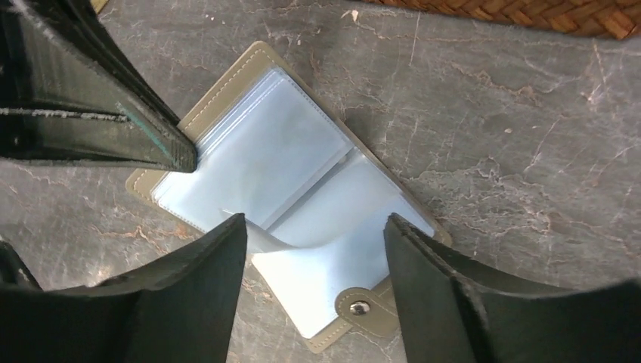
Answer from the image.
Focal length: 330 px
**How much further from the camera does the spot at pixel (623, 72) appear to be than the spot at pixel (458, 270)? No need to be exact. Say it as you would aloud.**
seventy-four millimetres

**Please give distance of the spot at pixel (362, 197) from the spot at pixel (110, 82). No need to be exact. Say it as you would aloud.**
one hundred twenty-six millimetres

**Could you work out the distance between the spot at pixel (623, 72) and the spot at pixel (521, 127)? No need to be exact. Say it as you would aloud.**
forty-nine millimetres

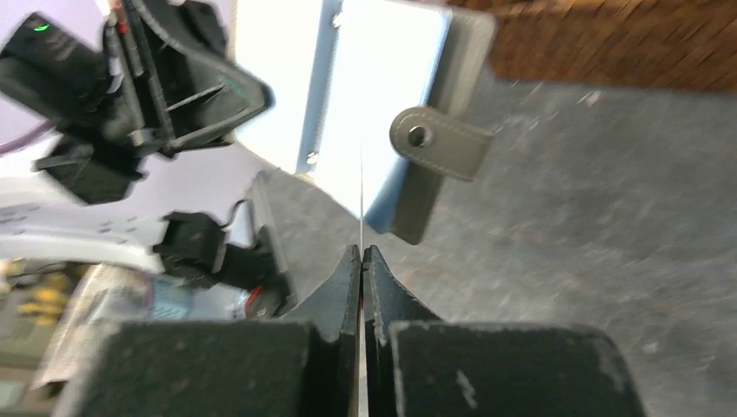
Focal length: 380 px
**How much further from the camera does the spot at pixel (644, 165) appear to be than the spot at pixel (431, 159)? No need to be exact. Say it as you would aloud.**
sixty millimetres

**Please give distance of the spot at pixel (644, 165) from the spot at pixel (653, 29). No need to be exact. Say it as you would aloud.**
seventy-three millimetres

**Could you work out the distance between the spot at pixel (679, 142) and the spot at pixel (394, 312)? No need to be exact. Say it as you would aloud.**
two hundred nine millimetres

